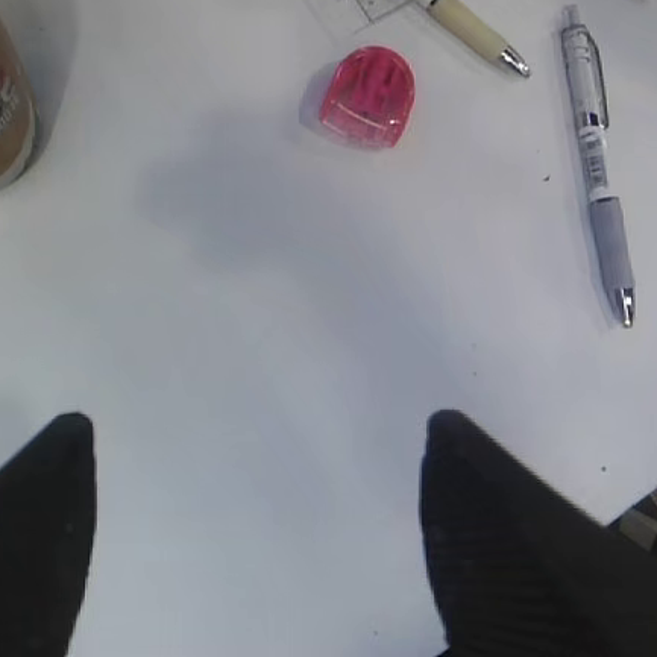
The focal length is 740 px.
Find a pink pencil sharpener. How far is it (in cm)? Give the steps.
Pixel: (369, 102)
Opposite edges: (352, 144), (390, 50)
Apparent size = sqrt((390 - 352)**2 + (144 - 50)**2) = 101 px
True size ~ 4.3 cm
Distance = focal length * true size / apparent size = 740 * 4.3 / 101 = 31.5 cm
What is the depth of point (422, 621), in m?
0.290
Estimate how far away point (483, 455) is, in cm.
10.1
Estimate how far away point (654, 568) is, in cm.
7.7
